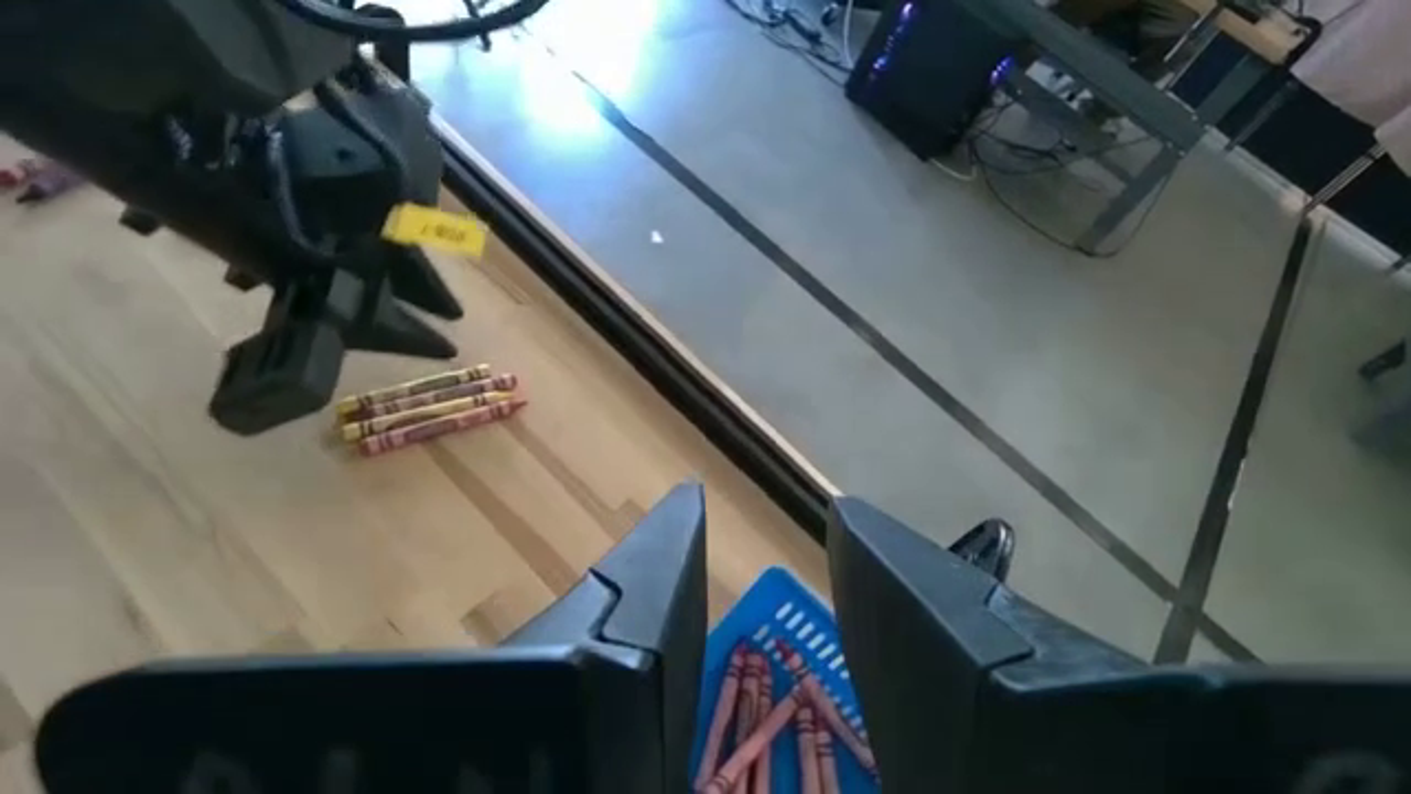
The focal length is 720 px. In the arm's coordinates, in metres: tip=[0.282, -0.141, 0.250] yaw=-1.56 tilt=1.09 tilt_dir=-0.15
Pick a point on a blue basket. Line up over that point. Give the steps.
Blue basket: pixel (777, 614)
Spot straight below the gripper: below the image
Offset right in the image ≈ 0.092 m
Offset up in the image ≈ 0.091 m
Image right, in the arm's axes = (cos(yaw), sin(yaw)) = (cos(-1.56), sin(-1.56)) = (0.011, -1.000)
Image up, in the arm's axes = (-sin(yaw), cos(yaw)) = (1.000, 0.011)
Move = offset right × image right + offset up × image up = 0.092 × (0.011, -1.000) + 0.091 × (1.000, 0.011) = (0.092, -0.091) m
Goal = tip + move = (0.282, -0.141) + (0.092, -0.091) = (0.374, -0.232) m
Length of the move = √(0.092² + (-0.091)²) = 0.129 m
Lined up to begin with (within 0.02 m)? 0.129 ≥ 0.02, so no
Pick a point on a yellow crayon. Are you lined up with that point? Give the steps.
Yellow crayon: pixel (384, 422)
Spot straight below the gripper: below the image
Offset right in the image ≈ -0.119 m
Offset up in the image ≈ 0.177 m
Image right, in the arm's axes = (cos(yaw), sin(yaw)) = (cos(-1.56), sin(-1.56)) = (0.011, -1.000)
Image up, in the arm's axes = (-sin(yaw), cos(yaw)) = (1.000, 0.011)
Move = offset right × image right + offset up × image up = -0.119 × (0.011, -1.000) + 0.177 × (1.000, 0.011) = (0.176, 0.121) m
Goal = tip + move = (0.282, -0.141) + (0.176, 0.121) = (0.458, -0.020) m
Length of the move = √(0.176² + 0.121²) = 0.214 m
Lined up (within 0.02 m)? 0.214 ≥ 0.02, so no
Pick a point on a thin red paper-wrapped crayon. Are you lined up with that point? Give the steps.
Thin red paper-wrapped crayon: pixel (746, 753)
Spot straight below the gripper: below the image
Offset right in the image ≈ 0.081 m
Offset up in the image ≈ 0.030 m
Image right, in the arm's axes = (cos(yaw), sin(yaw)) = (cos(-1.56), sin(-1.56)) = (0.011, -1.000)
Image up, in the arm's axes = (-sin(yaw), cos(yaw)) = (1.000, 0.011)
Move = offset right × image right + offset up × image up = 0.081 × (0.011, -1.000) + 0.030 × (1.000, 0.011) = (0.031, -0.081) m
Goal = tip + move = (0.282, -0.141) + (0.031, -0.081) = (0.313, -0.222) m
Length of the move = √(0.031² + (-0.081)²) = 0.087 m
Lined up (within 0.02 m)? 0.087 ≥ 0.02, so no
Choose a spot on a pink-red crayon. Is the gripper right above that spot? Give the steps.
Pink-red crayon: pixel (433, 428)
Spot straight below the gripper: below the image
Offset right in the image ≈ -0.095 m
Offset up in the image ≈ 0.180 m
Image right, in the arm's axes = (cos(yaw), sin(yaw)) = (cos(-1.56), sin(-1.56)) = (0.011, -1.000)
Image up, in the arm's axes = (-sin(yaw), cos(yaw)) = (1.000, 0.011)
Move = offset right × image right + offset up × image up = -0.095 × (0.011, -1.000) + 0.180 × (1.000, 0.011) = (0.179, 0.097) m
Goal = tip + move = (0.282, -0.141) + (0.179, 0.097) = (0.461, -0.044) m
Length of the move = √(0.179² + 0.097²) = 0.204 m
Lined up (within 0.02 m)? 0.204 ≥ 0.02, so no
